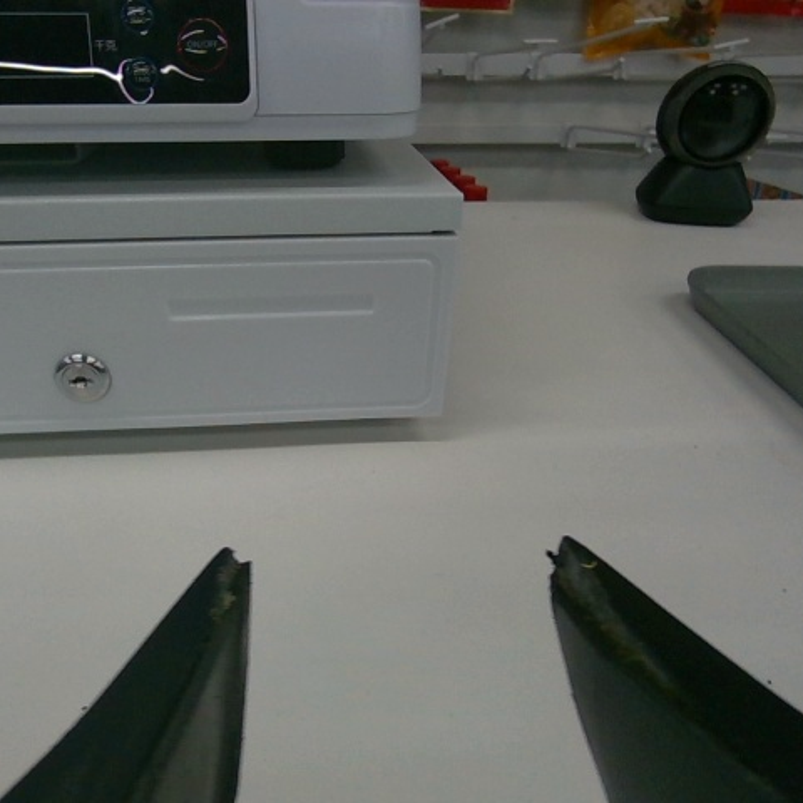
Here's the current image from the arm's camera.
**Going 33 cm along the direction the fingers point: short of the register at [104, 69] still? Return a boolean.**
False

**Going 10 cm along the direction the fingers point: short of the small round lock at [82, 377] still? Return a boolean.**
True

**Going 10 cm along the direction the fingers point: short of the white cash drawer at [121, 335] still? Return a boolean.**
True

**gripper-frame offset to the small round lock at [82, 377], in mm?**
109 mm to the left, 57 mm down, 169 mm forward

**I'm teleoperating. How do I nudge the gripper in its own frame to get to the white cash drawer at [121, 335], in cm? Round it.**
9 cm to the left, 4 cm down, 17 cm forward

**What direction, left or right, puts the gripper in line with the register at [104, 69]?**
Left

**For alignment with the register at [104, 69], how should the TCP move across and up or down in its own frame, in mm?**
85 mm to the left, 54 mm up

